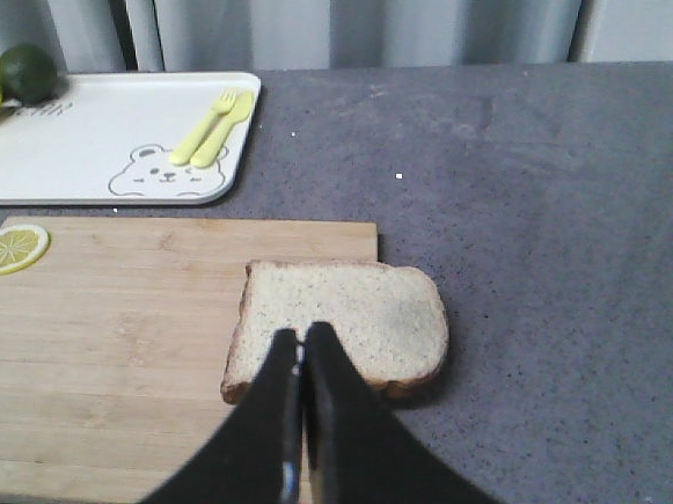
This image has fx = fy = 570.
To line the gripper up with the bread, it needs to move 5 centimeters to the right.
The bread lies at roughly 38 centimeters from the camera.
